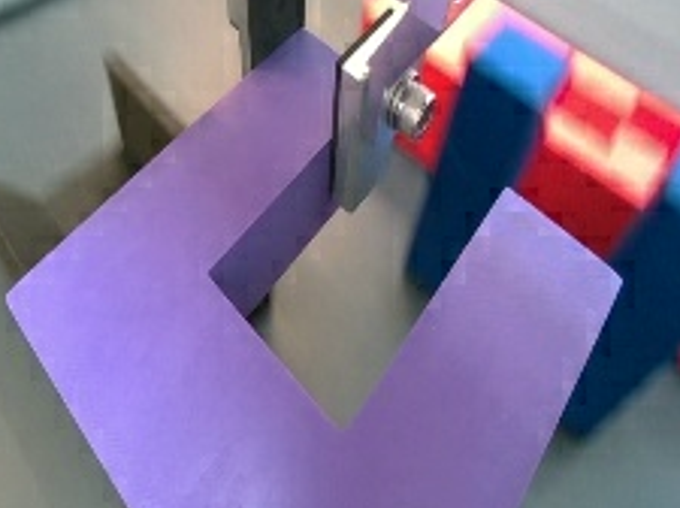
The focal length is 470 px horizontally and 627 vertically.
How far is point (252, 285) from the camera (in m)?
0.133
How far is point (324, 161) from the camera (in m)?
0.136
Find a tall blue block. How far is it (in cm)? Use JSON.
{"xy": [506, 92], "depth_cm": 16.7}
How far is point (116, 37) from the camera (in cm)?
33.5
